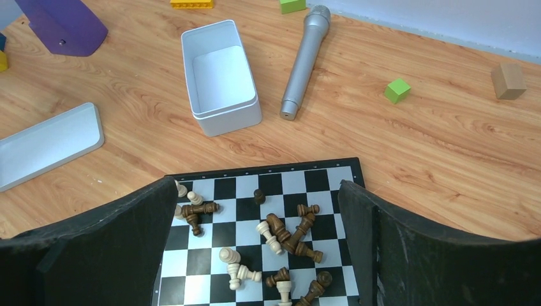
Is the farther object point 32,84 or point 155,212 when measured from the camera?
point 32,84

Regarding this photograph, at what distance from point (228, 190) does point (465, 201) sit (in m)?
0.32

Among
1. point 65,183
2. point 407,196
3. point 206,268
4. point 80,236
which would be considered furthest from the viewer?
point 65,183

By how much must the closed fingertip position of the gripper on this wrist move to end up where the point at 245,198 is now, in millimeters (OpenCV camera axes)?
(-24, 46, 225)

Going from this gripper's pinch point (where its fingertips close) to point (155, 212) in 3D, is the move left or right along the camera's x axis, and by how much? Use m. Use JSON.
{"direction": "left", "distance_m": 0.044}

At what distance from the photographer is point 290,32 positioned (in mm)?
534

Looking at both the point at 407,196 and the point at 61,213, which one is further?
the point at 61,213

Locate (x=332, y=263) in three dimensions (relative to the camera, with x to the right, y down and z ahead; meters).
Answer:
(0.077, 0.133, 0.324)

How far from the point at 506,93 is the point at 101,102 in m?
0.68

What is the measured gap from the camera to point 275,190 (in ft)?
1.23

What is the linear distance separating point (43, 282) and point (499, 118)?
0.53m

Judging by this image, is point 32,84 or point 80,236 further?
point 32,84

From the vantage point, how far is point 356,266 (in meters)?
0.12

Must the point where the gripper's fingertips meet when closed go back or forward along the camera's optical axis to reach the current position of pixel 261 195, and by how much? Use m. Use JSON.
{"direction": "forward", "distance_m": 0.210}

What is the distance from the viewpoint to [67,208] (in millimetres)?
417

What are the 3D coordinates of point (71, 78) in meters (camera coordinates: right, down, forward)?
(-0.397, -0.149, 0.549)

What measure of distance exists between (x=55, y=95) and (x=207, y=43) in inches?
12.55

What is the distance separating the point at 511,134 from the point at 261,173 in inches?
14.29

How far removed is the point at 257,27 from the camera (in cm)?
55.2

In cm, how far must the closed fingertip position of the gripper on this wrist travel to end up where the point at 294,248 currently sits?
20.6

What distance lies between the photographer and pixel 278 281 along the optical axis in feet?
1.03

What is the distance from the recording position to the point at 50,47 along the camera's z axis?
0.57 m

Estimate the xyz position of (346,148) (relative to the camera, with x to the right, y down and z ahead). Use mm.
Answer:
(118, -4, 409)

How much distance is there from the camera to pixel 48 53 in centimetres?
59.3

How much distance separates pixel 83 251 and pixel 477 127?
490mm

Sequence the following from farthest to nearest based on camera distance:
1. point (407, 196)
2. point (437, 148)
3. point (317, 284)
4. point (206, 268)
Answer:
point (437, 148) > point (407, 196) > point (206, 268) > point (317, 284)

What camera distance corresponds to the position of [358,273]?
0.12m
